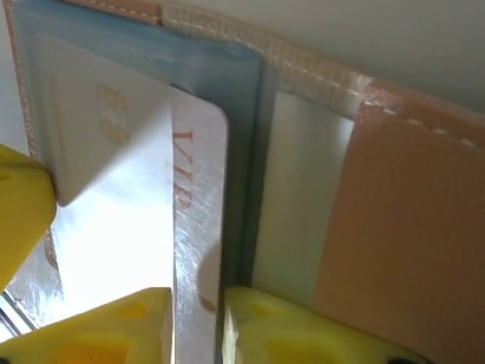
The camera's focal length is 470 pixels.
The white credit card located at (200, 122) closer than 2 cm to the fingertips? Return JSON.
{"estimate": false}

The card holder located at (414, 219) closer than 12 cm to the fingertips? Return JSON.
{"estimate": true}

